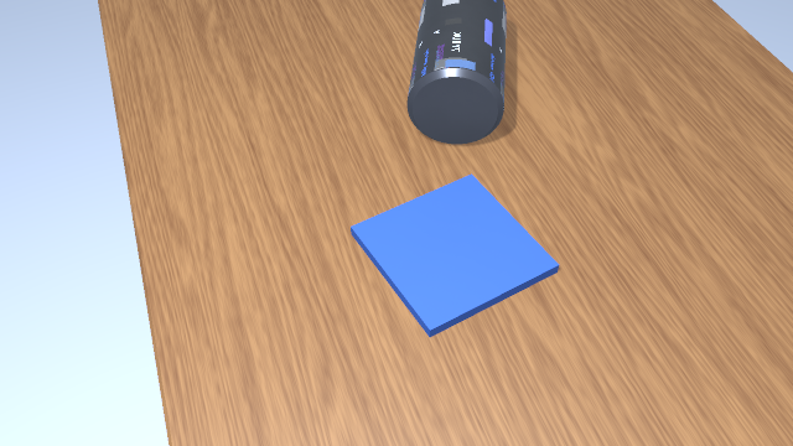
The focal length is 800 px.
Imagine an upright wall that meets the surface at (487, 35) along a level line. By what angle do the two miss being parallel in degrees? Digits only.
56
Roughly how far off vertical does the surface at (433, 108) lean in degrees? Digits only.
0
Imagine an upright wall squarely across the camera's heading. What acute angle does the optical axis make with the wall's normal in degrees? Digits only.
47
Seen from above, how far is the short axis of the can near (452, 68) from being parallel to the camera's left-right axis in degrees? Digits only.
6
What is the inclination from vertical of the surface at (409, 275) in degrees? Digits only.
90
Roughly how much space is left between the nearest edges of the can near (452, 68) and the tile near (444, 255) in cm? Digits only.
3.3
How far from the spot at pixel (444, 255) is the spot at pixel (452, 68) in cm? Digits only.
12.5
